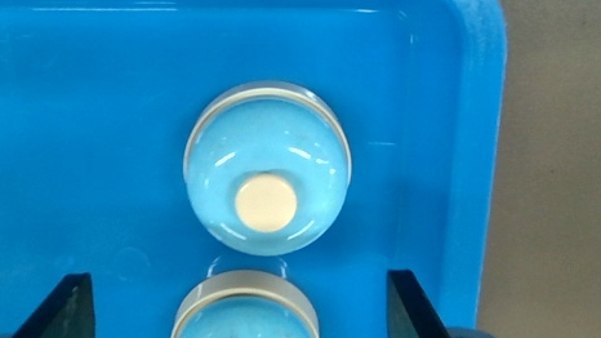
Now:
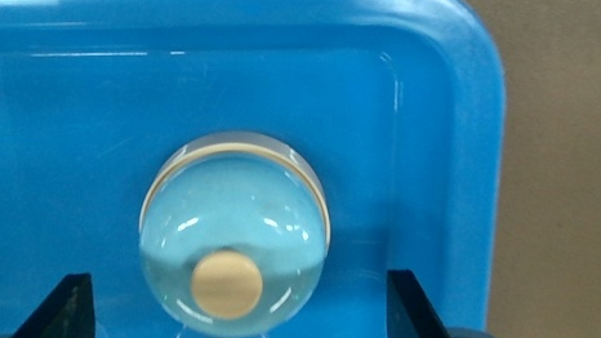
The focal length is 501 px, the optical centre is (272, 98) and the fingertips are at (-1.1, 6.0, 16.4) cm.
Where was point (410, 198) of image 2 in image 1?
[419, 160]
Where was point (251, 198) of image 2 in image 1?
[285, 132]
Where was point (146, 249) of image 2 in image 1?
[193, 178]
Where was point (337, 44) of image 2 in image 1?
[360, 3]
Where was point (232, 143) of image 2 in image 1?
[267, 88]
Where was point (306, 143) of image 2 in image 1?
[330, 93]
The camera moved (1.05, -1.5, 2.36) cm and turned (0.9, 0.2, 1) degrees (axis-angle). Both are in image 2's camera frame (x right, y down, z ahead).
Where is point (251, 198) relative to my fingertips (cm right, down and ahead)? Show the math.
Same point in image 1: (285, 132)
Lens distortion: small
Without the rotation = (285, 132) rotated by (-0.9, -0.2, -1) degrees = (284, 140)
Shift in y = 140 - 198 = -58 px
Pixels from centre = 140 - 98 = 42 px
Depth = (focal length × move down - pixels from centre × move ahead) / shift = (501 × (-1.5) - 42 × 2.36) / (-58) = (-751.5 - 99.12) / (-58) = -850.62 / (-58) = 14.7 cm
Right of the camera = (x - centre x) × depth / focal length = (251 - 272) × 14.7 / 501 = -0.6 cm
Down from the camera = (y - centre y) × depth / focal length = (198 - 98) × 14.7 / 501 = 2.9 cm
From the fingertips = (right, down, depth) - fingertips = (-0.6, 2.9, 14.7) - (-1.1, 6.0, 16.4) = (0.5, -3.1, -1.7) cm
Between the fingers? no
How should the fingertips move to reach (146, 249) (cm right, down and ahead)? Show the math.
Same point in image 1: (193, 178)
Lens distortion: small
Without the rotation = (193, 178) rotated by (-0.9, -0.2, -1) degrees = (192, 188)
Shift in y = 188 - 249 = -61 px
Pixels from centre = 188 - 98 = 90 px
Depth = (focal length × move down - pixels from centre × move ahead) / shift = (501 × (-1.5) - 90 × 2.36) / (-61) = (-751.5 - 212.4) / (-61) = -963.9 / (-61) = 15.8 cm
Right of the camera = (x - centre x) × depth / focal length = (146 - 272) × 15.8 / 501 = -4.0 cm
Down from the camera = (y - centre y) × depth / focal length = (249 - 98) × 15.8 / 501 = 4.8 cm
From the fingertips = (right, down, depth) - fingertips = (-4.0, 4.8, 15.8) - (-1.1, 6.0, 16.4) = (-2.9, -1.2, -0.6) cm
Between the fingers? maybe
